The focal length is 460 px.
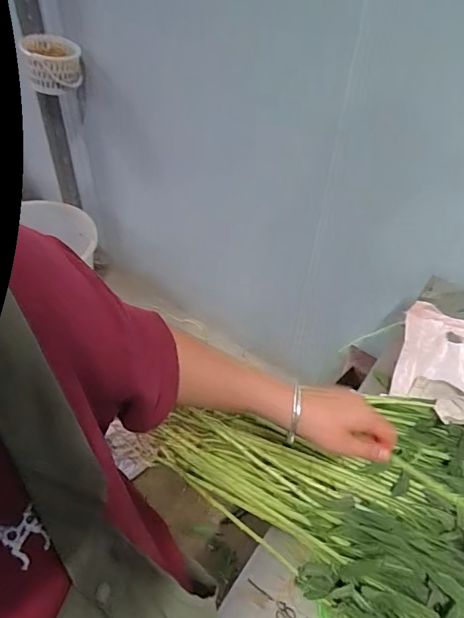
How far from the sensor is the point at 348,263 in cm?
139.4

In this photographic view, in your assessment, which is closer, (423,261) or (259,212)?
(423,261)

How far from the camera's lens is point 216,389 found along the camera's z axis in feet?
1.65

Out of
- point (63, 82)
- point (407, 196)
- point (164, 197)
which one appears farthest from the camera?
point (164, 197)

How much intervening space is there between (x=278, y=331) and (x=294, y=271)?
29.8 cm

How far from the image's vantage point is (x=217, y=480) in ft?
2.27

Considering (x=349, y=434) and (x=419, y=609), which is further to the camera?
(x=419, y=609)

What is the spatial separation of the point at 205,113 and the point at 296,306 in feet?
2.35

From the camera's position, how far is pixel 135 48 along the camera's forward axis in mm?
1309

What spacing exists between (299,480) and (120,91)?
1.29m

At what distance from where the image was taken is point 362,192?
1152 mm

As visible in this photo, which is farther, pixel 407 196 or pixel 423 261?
pixel 423 261

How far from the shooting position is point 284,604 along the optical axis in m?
0.59

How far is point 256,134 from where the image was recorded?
117.4 cm

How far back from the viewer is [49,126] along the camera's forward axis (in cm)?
163.9

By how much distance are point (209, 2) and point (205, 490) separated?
3.148 feet

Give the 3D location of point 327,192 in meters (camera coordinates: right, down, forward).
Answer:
(0.250, -0.306, 1.206)

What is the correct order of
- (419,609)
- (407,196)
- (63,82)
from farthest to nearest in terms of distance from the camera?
(63,82)
(407,196)
(419,609)

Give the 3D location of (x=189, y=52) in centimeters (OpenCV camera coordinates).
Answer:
(-10.5, -64.0, 114.9)

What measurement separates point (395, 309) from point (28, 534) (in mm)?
1300

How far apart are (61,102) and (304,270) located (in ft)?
3.39

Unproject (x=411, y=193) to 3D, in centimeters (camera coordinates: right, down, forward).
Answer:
(41.7, -26.7, 106.7)

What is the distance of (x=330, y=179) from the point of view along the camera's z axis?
1.15 metres
